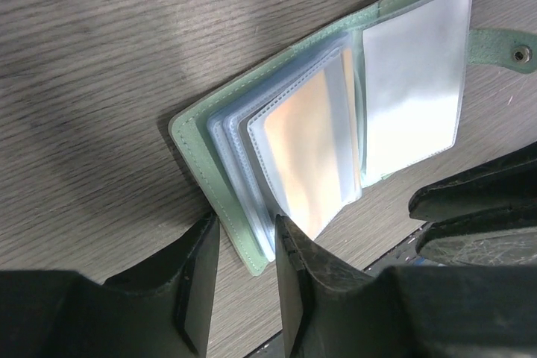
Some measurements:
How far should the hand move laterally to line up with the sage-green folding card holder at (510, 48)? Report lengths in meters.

It's 0.142m right.

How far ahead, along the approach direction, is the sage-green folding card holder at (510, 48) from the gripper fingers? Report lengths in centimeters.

The sage-green folding card holder at (510, 48) is 8.0cm ahead.

